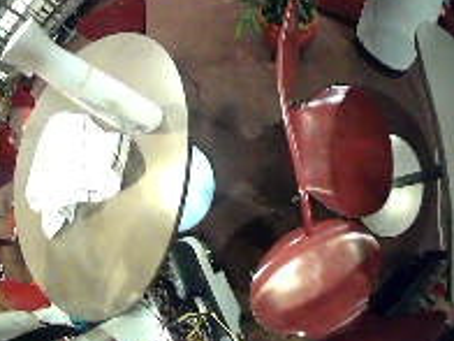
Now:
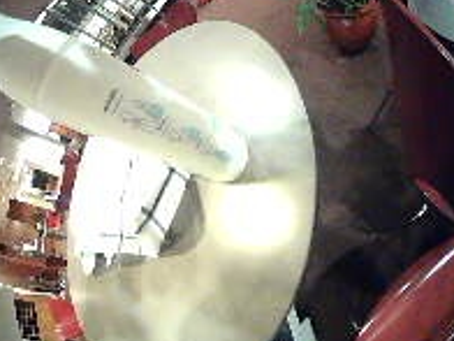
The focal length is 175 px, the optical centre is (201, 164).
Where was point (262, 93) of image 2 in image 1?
[170, 121]
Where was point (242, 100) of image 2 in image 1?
[159, 122]
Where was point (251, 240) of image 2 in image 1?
[157, 196]
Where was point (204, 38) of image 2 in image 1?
[145, 57]
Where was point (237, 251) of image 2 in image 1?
[151, 202]
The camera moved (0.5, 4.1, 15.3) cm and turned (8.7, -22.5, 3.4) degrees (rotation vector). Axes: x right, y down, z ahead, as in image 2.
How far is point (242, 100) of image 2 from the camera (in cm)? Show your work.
Match in image 1: (159, 122)
Lens distortion: small
With the camera's turn undone = (159, 122) rotated by (-8.7, 22.5, -3.4) degrees = (227, 151)
Parallax in y = 151 − 100 = 51 px
Pixels from centre = 151 − 164 = -13 px
Depth = (focal length × move down − pixels from centre × move ahead) ÷ parallax = (175 × 4.1 − (-13) × 15.3) ÷ 51 = (717.5 − (-198.9)) ÷ 51 = 916.4 ÷ 51 = 18.0 cm
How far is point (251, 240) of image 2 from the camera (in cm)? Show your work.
Match in image 1: (157, 196)
Lens distortion: too large to triangulate
Depth ≈ 12.7 cm
